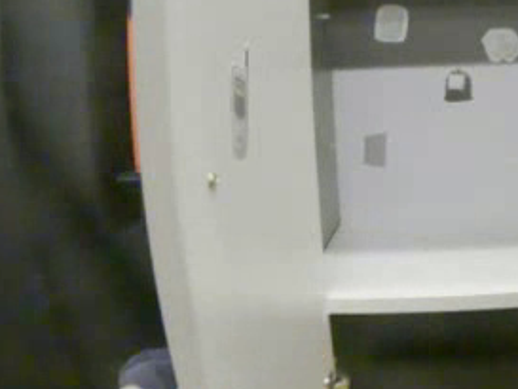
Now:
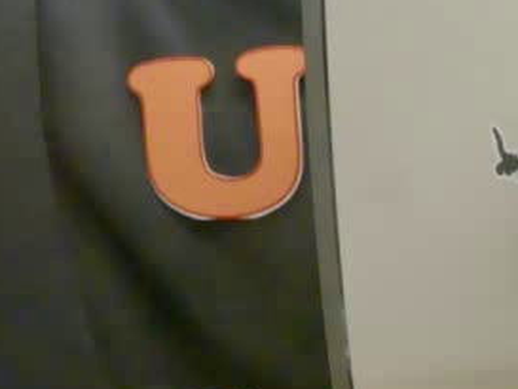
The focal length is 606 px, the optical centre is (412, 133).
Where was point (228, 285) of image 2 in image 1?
hidden
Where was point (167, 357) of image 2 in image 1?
[123, 319]
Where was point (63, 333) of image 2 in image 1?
[20, 300]
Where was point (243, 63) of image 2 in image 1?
hidden
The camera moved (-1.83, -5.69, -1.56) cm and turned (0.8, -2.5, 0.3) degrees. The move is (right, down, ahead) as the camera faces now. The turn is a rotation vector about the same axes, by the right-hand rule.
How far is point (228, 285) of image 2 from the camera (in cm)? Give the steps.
Match in image 1: hidden, so can't triangulate
Depth by eye ~ 97.8 cm
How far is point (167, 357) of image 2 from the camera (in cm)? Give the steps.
Match in image 1: (123, 319)
Lens distortion: too large to triangulate
Depth by eye ~ 97.9 cm
